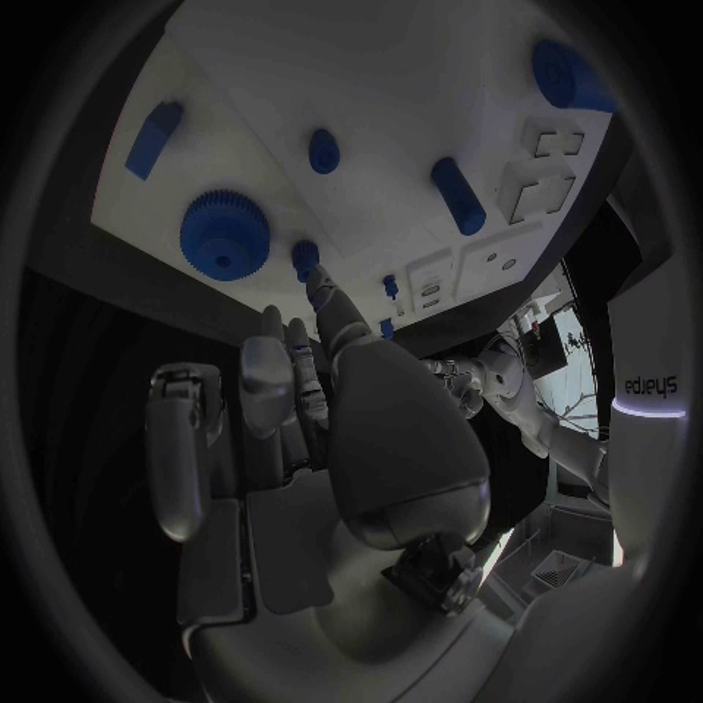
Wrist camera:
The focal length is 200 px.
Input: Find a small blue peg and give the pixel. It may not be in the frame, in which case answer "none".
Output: (303, 259)
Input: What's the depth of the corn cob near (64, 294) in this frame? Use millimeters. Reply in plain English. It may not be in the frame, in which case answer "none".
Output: none
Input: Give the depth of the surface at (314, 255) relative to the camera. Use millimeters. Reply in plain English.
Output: That's 135 millimeters.
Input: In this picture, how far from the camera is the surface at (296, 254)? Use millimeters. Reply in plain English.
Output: Roughly 135 millimeters from the viewpoint.
